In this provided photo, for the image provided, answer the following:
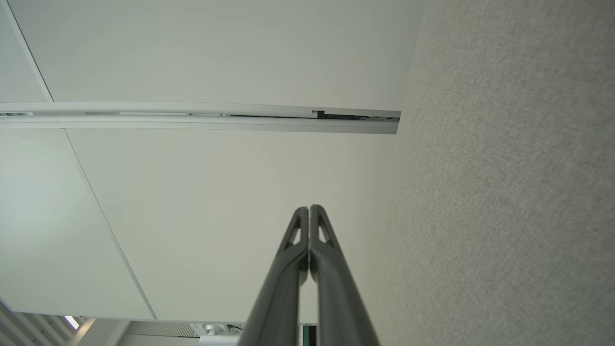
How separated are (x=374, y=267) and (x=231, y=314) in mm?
907

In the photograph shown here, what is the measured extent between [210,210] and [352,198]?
492 mm

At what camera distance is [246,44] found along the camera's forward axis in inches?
23.12

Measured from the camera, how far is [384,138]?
693 millimetres

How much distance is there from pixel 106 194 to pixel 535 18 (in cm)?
107.4

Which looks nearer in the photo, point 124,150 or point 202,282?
point 124,150

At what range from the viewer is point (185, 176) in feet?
2.51

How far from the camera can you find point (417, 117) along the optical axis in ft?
0.93

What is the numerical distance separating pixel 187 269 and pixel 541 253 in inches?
42.40

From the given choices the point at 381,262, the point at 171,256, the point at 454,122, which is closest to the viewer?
the point at 454,122

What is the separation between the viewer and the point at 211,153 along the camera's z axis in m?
0.73

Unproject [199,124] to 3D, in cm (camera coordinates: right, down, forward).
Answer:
(-31.4, -19.7, 68.9)

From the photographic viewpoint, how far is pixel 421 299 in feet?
0.81

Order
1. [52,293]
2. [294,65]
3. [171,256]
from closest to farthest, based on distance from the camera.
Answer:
[294,65] < [171,256] < [52,293]

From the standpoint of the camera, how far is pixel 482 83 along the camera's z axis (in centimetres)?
17.6

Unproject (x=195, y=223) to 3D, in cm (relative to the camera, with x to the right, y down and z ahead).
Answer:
(-40.1, 11.2, 85.0)

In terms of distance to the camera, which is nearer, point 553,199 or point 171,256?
point 553,199

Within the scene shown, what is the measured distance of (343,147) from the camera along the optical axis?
0.71m

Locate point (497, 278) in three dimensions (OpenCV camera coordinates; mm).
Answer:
(128, 58, 155)

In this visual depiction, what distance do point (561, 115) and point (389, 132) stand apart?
59.7 cm

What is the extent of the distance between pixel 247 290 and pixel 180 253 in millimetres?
309

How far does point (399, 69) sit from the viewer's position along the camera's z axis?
607 millimetres

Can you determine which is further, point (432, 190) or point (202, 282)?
point (202, 282)
